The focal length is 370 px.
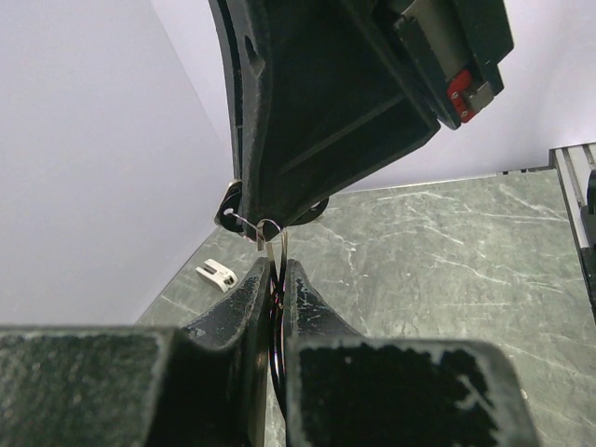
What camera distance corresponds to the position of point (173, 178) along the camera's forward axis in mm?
819

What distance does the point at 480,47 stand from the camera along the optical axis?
0.298 ft

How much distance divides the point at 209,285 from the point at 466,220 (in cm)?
48.2

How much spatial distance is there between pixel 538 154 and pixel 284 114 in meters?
0.733

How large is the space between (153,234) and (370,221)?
1.478ft

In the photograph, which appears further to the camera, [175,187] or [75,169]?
[175,187]

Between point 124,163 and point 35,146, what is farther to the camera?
point 124,163

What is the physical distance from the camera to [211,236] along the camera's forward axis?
880mm

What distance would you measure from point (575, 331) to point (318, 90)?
43.2 centimetres

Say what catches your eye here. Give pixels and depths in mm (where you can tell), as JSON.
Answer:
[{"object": "keys", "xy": [278, 253]}, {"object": "worktop", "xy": [447, 252], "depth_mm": 551}, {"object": "keyring", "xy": [267, 223]}]

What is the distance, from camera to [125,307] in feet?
2.329

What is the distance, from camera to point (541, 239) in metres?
0.504

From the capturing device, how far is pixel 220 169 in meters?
0.945

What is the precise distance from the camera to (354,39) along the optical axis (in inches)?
3.71

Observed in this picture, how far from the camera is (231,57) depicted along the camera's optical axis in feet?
0.345

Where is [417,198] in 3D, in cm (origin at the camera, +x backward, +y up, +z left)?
(-69.6, 5.2, -23.0)

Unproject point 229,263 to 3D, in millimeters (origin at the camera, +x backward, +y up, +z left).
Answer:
(-753, -76, 139)

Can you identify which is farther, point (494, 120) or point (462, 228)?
point (494, 120)
